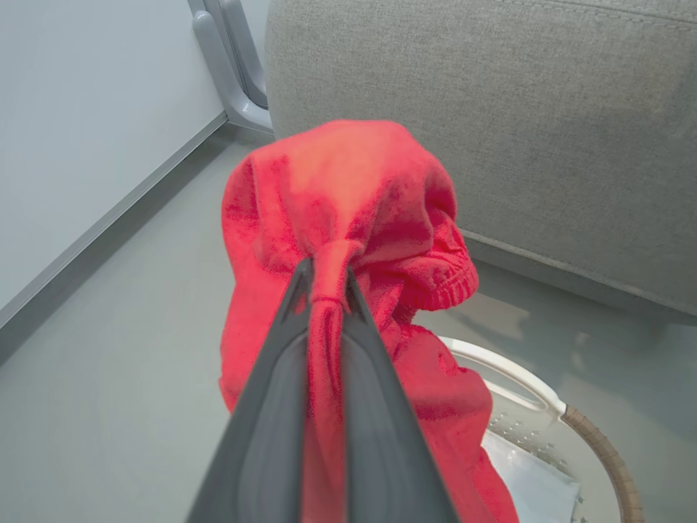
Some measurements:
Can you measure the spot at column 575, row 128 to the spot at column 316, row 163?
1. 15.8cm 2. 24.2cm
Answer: 2
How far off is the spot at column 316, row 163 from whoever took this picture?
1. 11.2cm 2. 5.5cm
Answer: 1
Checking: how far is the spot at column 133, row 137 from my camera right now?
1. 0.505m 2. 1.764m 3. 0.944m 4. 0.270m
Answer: 1
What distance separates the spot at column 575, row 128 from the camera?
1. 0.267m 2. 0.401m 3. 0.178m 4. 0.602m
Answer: 1
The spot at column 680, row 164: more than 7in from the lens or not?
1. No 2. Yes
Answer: 2
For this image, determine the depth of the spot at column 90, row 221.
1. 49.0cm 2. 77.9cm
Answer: 1
